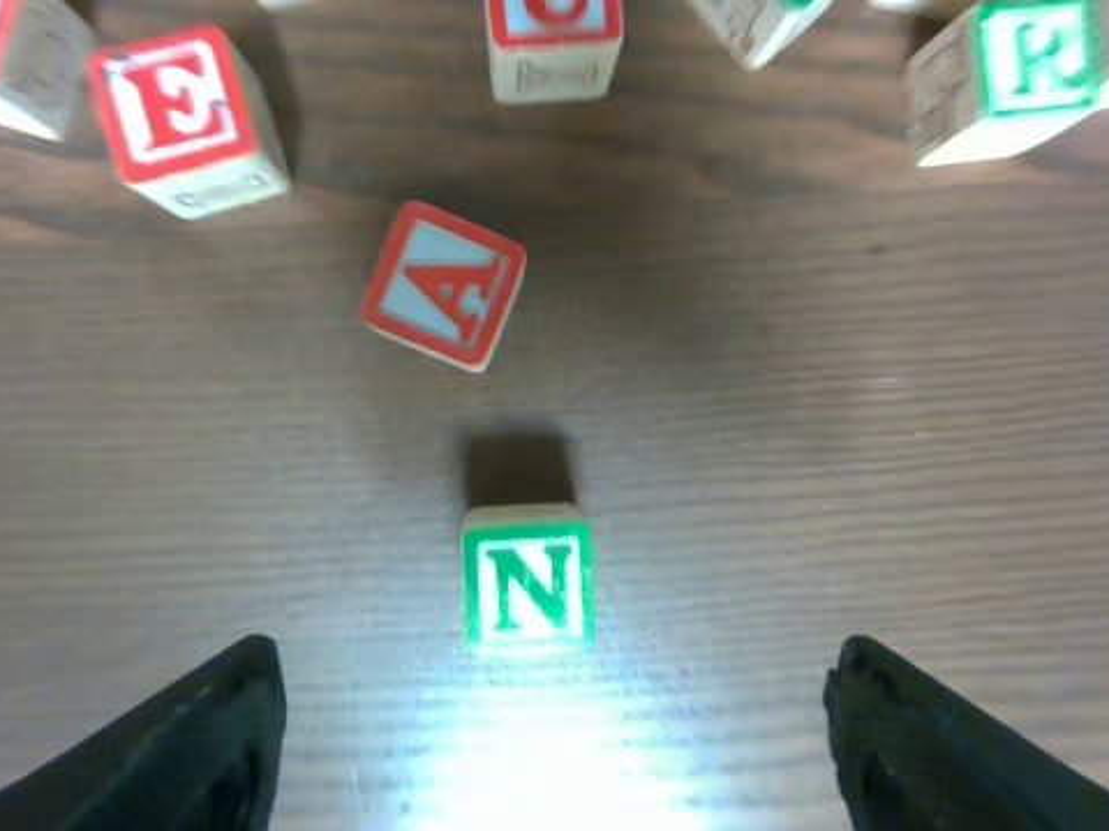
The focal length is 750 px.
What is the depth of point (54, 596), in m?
0.192
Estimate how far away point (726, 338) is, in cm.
20.3
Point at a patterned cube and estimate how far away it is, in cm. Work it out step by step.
Pixel: (527, 541)
Edge pixels: (465, 580), (590, 580)
Size in pixels = 590 - 465 = 125 px
True size ~ 2.8 cm
Distance = focal length * true size / size in pixels = 750 * 2.8 / 125 = 16.8 cm
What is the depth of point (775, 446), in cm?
20.4
